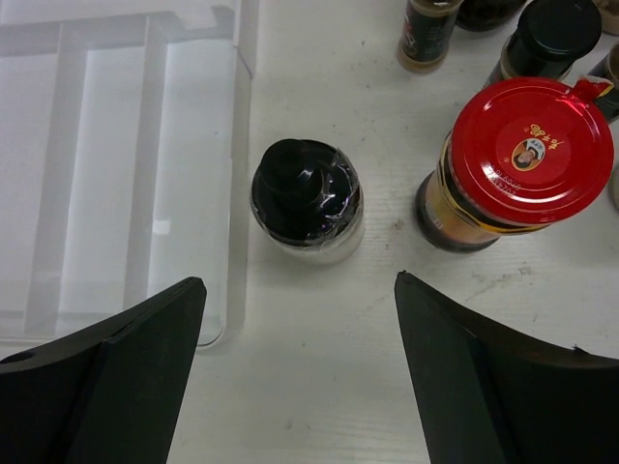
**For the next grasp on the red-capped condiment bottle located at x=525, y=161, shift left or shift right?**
right

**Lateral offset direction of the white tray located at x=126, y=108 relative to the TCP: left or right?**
left

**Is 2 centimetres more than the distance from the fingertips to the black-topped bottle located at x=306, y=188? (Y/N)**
N

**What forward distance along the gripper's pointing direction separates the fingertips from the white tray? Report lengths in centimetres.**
22.4

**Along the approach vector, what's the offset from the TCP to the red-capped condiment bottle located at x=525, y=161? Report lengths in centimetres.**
4.3

